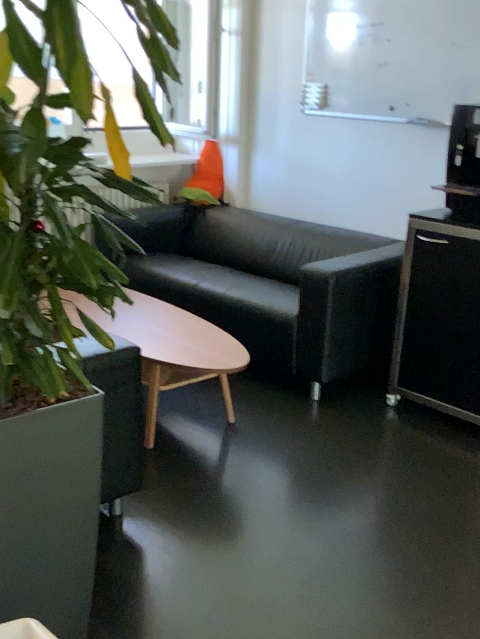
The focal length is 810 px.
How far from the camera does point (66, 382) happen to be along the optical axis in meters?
1.83

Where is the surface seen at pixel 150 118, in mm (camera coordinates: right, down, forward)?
(-197, -438, 1804)

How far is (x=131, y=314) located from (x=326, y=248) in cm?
115

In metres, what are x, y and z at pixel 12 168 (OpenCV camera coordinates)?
(-0.48, -0.32, 1.74)

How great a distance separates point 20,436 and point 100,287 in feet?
1.30

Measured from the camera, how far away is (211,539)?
268 centimetres

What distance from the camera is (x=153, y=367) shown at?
124 inches

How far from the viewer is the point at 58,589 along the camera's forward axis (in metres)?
2.05

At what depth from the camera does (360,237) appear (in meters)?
4.52

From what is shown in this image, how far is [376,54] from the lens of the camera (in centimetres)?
425

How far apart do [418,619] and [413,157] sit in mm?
2564

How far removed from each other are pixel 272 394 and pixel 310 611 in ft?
5.35

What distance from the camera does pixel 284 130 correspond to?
483 centimetres

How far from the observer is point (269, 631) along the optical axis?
224 centimetres

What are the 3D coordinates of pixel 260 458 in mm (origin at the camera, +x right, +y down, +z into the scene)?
(86, 567, 3250)

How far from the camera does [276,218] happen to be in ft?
16.4
